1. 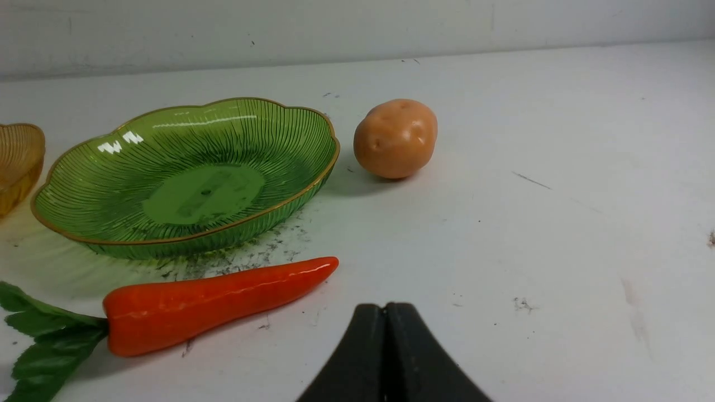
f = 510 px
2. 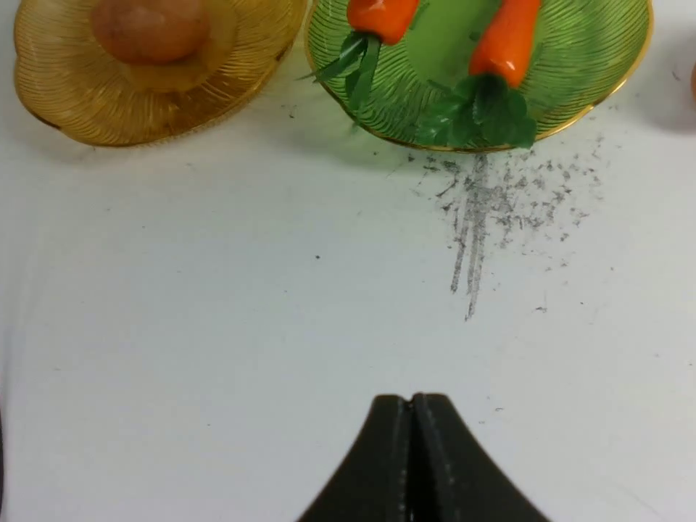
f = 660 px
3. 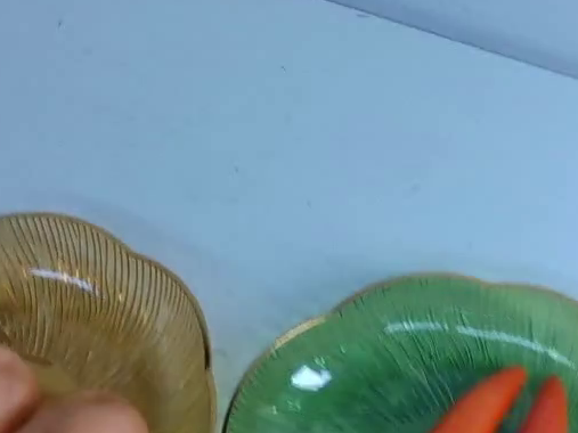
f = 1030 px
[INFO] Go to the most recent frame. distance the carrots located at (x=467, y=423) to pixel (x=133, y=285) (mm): 207
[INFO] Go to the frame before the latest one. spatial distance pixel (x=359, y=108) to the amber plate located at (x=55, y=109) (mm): 252
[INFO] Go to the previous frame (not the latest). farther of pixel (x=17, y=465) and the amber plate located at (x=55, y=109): amber plate located at (x=55, y=109)
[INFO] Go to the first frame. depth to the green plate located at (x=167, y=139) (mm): 525
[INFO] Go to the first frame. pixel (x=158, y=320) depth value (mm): 293
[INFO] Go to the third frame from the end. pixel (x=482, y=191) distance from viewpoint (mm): 431
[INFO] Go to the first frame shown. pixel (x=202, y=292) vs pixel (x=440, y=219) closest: pixel (x=202, y=292)
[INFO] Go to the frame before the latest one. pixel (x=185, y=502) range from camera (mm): 433
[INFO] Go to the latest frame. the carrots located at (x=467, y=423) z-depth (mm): 536
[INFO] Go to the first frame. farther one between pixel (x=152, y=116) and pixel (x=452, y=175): pixel (x=152, y=116)
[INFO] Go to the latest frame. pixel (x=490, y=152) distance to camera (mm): 677
